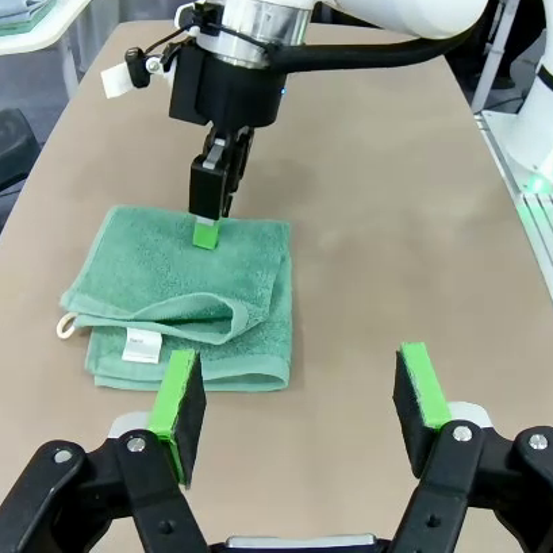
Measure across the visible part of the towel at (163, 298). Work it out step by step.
Actual size ≈ 20.8 cm
Edges: (62, 297), (290, 300)
Size in the image = √((290 - 62)² + (300 - 297)²) = 228 px
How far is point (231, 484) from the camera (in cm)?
33.8
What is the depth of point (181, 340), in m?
0.409
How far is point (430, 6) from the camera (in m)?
0.290
